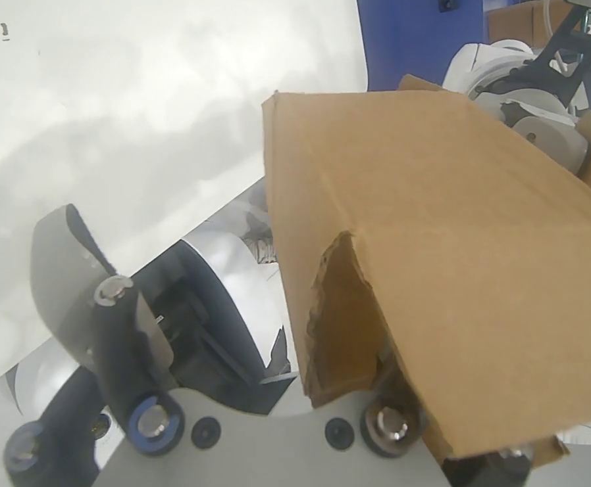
Which is closer to where the photo was taken from, the carton at 461,238 or the spot at pixel 29,142? Reply in plain English.
Closer: the carton at 461,238
Based on this photo, what's the distance between the carton at 461,238 and the spot at pixel 528,29? Reply in plain English.
That's roughly 771 mm.
For this image, determine the depth of the spot at pixel 194,185. Reply in plain English.
323 mm from the camera.
Looking from the camera, how much further away is the spot at pixel 528,29 than the spot at pixel 274,429? Reply in plain English.
Around 516 mm, I think.
Guess how far the spot at pixel 503,231 is from the lens. Reply in plain English.
I'd say 82 mm.
